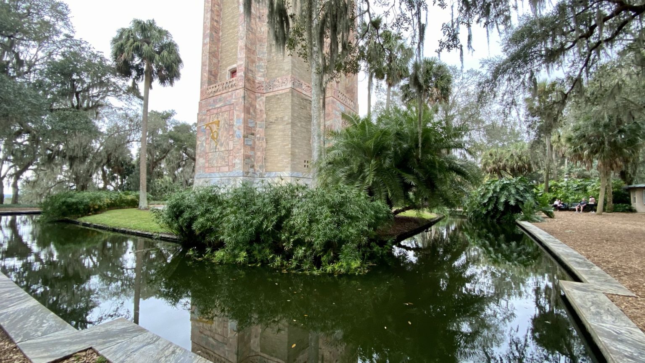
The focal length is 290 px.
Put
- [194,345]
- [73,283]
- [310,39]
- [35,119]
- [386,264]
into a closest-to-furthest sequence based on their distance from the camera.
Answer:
[194,345] → [73,283] → [386,264] → [310,39] → [35,119]

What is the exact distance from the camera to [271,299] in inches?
140

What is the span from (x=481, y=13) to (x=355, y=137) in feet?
11.7

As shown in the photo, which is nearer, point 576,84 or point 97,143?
point 576,84

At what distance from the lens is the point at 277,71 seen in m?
11.4

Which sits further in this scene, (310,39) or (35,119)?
(35,119)

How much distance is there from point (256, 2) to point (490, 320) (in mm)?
7725

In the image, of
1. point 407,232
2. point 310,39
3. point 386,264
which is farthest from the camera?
point 407,232

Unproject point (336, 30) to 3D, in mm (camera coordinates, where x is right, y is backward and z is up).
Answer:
(317, -6547, 3407)

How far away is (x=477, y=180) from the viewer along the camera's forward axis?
7.65 m

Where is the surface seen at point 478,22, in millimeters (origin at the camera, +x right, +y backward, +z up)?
(2910, -5426, 2972)

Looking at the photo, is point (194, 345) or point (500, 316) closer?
point (194, 345)

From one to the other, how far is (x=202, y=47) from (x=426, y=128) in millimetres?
10067

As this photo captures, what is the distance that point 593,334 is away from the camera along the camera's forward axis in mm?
2326

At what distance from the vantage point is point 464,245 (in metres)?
7.41

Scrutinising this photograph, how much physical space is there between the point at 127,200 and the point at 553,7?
1893cm

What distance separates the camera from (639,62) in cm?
651

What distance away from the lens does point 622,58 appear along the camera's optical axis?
734 centimetres

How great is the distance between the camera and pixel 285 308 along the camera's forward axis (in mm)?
3301

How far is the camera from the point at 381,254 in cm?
601

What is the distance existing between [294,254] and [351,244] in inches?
38.6

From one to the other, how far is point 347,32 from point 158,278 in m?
6.29

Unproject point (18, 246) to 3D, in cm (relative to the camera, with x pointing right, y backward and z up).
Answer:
(-713, -680, -153)
